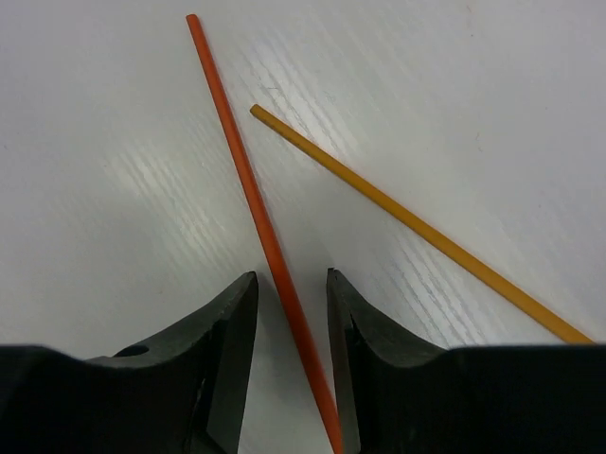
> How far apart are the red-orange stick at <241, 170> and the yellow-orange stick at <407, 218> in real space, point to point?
6.7 cm
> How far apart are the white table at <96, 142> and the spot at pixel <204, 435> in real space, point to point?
13.2 cm
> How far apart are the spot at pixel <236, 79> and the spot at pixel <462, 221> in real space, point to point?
10.4 cm
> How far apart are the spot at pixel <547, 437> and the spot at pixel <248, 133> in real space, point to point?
13.7 cm
